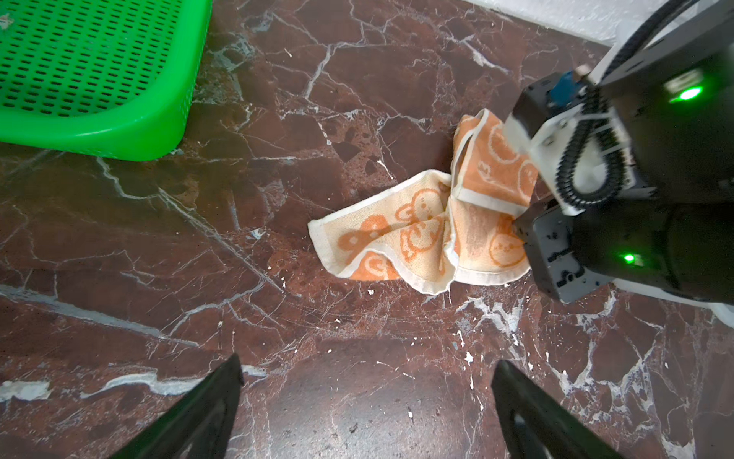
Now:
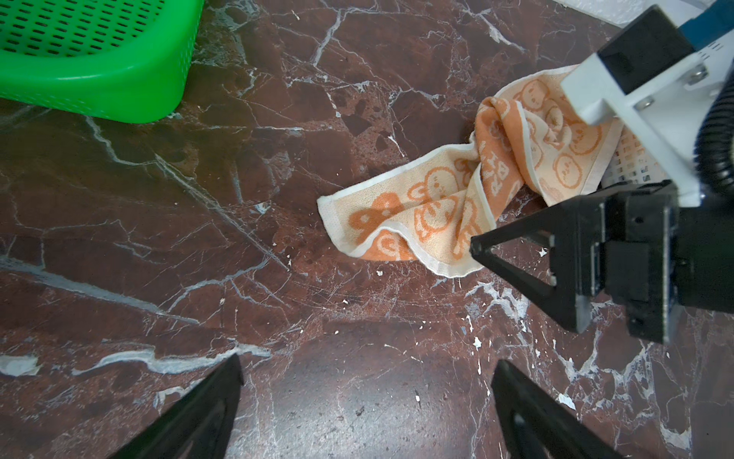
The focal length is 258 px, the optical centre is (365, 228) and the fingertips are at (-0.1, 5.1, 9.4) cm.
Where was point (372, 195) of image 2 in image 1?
[360, 218]
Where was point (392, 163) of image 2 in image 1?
[381, 186]
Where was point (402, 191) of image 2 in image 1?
[389, 212]
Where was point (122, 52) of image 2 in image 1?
[129, 106]
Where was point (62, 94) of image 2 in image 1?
[78, 144]
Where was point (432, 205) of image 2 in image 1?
[418, 226]
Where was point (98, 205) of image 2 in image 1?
[106, 238]
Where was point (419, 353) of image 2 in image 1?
[411, 370]
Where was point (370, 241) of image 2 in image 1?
[357, 262]
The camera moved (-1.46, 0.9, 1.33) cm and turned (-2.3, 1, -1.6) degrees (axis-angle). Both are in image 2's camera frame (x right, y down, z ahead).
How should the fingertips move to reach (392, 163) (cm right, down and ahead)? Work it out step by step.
Same point in image 1: (381, 186)
Lens distortion: small
Corrected for the turn = (381, 186) rotated by (2.3, -1, 1.6) degrees = (378, 176)
Parallax in x = 378 - 392 = -14 px
Pixels from centre = 378 - 365 = 13 px
Depth = (focal length * move right - pixels from centre * move ahead) / parallax = (258 * (-1.46) - 13 * 1.33) / (-14) = (-376.68 - 17.29) / (-14) = -393.97 / (-14) = 28.1 cm
Right of the camera ≈ 2.8 cm
Down from the camera ≈ -6.6 cm
From the fingertips = (right, down, depth) - fingertips = (2.8, -6.6, 28.1) - (-0.1, 5.1, 9.4) = (2.9, -11.7, 18.7) cm
Between the fingers? no
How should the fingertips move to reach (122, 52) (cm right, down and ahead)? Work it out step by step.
Same point in image 1: (129, 106)
Lens distortion: small
Corrected for the turn = (129, 106) rotated by (2.3, -1, 1.6) degrees = (119, 84)
Parallax in y = 84 - 52 = 32 px
Pixels from centre = 84 - 228 = -144 px
Depth = (focal length * move down - pixels from centre * move ahead) / parallax = (258 * 0.9 - (-144) * 1.33) / 32 = (232.2 - (-191.52)) / 32 = 423.72 / 32 = 13.2 cm
Right of the camera ≈ -12.5 cm
Down from the camera ≈ -8.4 cm
From the fingertips = (right, down, depth) - fingertips = (-12.5, -8.4, 13.2) - (-0.1, 5.1, 9.4) = (-12.4, -13.5, 3.8) cm
Between the fingers? no
